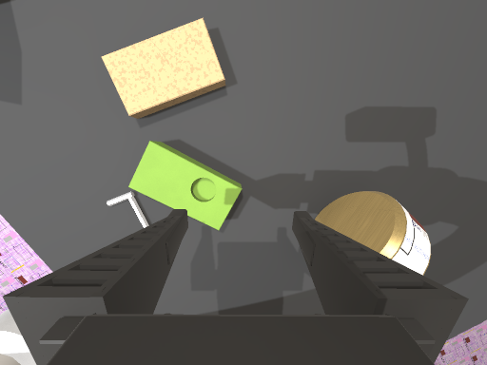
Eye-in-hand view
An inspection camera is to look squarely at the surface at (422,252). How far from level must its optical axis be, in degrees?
63
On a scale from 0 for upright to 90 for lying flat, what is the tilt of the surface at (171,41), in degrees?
90
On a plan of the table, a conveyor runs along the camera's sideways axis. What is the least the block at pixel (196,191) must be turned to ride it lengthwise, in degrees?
29
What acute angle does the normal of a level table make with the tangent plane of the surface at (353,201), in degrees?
0
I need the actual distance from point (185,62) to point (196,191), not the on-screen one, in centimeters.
11
